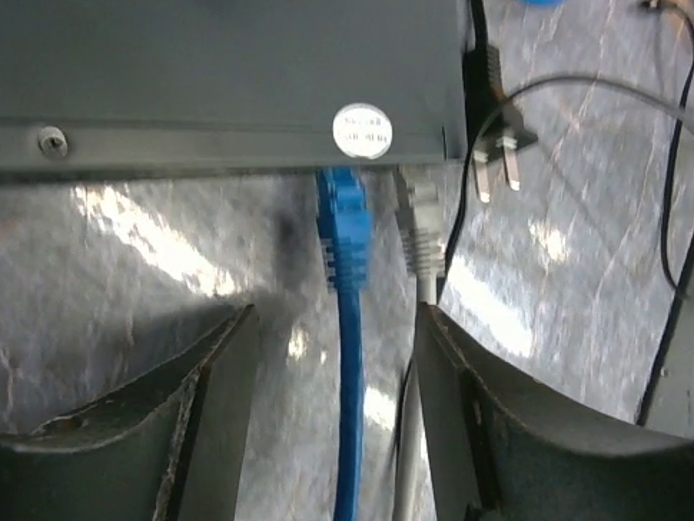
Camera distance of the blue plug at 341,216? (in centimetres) 15.0 cm.
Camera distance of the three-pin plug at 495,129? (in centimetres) 18.7 cm.
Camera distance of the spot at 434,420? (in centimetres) 12.1 cm.
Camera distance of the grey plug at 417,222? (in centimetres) 16.9 cm.
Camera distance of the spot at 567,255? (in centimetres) 25.3 cm.
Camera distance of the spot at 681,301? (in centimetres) 32.9 cm.
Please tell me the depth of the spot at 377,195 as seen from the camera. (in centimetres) 18.3 cm.
